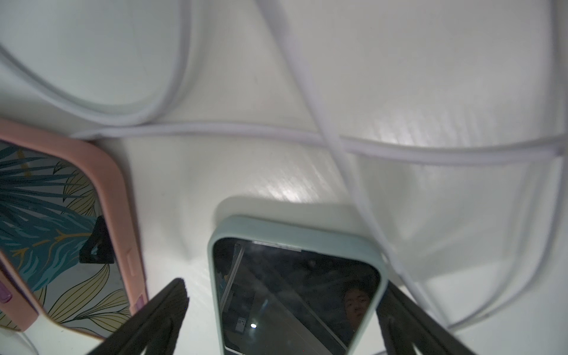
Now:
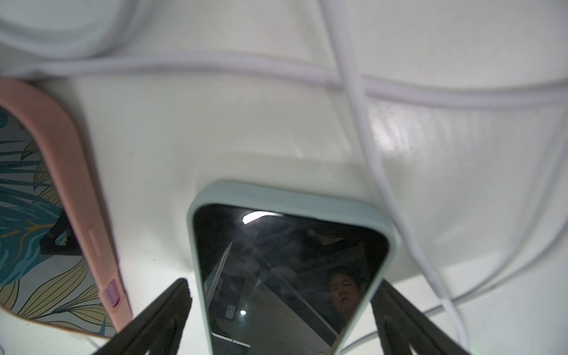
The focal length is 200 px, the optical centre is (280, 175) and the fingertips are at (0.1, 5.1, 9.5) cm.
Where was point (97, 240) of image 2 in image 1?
[132, 262]
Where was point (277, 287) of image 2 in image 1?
[284, 308]
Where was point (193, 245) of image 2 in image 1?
[211, 270]
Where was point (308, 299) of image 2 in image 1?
[320, 317]
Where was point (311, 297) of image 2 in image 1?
[321, 316]
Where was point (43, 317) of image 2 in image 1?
[67, 323]
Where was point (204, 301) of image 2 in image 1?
[219, 318]
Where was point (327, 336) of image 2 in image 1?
[337, 351]
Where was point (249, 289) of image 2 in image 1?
[257, 308]
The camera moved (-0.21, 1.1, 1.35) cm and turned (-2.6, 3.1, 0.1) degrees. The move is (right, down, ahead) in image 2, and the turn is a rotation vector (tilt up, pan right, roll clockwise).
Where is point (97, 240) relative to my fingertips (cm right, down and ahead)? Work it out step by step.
In image 1: (132, 262)
Lens distortion: small
With the camera's turn undone = (132, 262) rotated by (2.6, -3.1, -0.1) degrees = (118, 255)
Parallax in x = 118 - 97 = 21 px
Pixels from centre = 118 - 280 = -162 px
Depth = (focal length * move right - pixels from centre * move ahead) / parallax = (200 * (-0.21) - (-162) * 1.35) / 21 = (-42 - (-218.7)) / 21 = 176.7 / 21 = 8.4 cm
Right of the camera = (x - centre x) * depth / focal length = (97 - 280) * 8.4 / 200 = -7.7 cm
Down from the camera = (y - centre y) * depth / focal length = (240 - 175) * 8.4 / 200 = 2.7 cm
Offset = (right, down, depth) - fingertips = (-7.7, 2.7, 8.4) - (0.1, 5.1, 9.5) = (-7.8, -2.4, -1.1) cm
Would the fingertips close on that exact spot? no
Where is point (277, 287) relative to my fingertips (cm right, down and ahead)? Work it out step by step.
In image 1: (284, 308)
Lens distortion: small
With the camera's turn undone = (284, 308) rotated by (2.6, -3.1, -0.1) degrees = (273, 295)
Parallax in y = 295 - 287 = 8 px, too small to triangulate
Depth by eye: about 8.3 cm
Right of the camera: about -0.1 cm
Down from the camera: about 4.4 cm
Offset = (right, down, depth) - fingertips = (-0.1, 4.4, 8.3) - (0.1, 5.1, 9.5) = (-0.2, -0.7, -1.2) cm
Would the fingertips close on that exact spot? maybe
